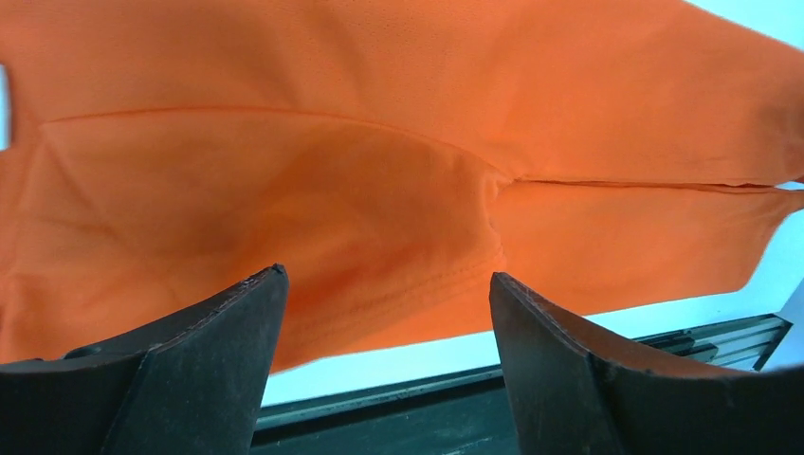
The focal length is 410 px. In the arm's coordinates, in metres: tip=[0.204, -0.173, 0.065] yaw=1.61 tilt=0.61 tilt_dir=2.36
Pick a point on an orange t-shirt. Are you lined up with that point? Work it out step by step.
Orange t-shirt: at (409, 146)
Spot straight below the gripper: (333, 216)
Error right in the image: about 0.039 m
Error up in the image: about 0.029 m
Image right, in the arm's axes = (cos(yaw), sin(yaw)) = (cos(1.61), sin(1.61)) = (-0.039, 0.999)
Image up, in the arm's axes = (-sin(yaw), cos(yaw)) = (-0.999, -0.039)
Move = error right * image right + error up * image up = 0.039 * (-0.039, 0.999) + 0.029 * (-0.999, -0.039) = (-0.030, 0.038) m
New position = tip + move = (0.204, -0.173) + (-0.030, 0.038) = (0.174, -0.135) m
Distance to move = sqrt((-0.030)^2 + 0.038^2) = 0.048 m
Lined up (within 0.02 m)? 0.048 >= 0.02, so no
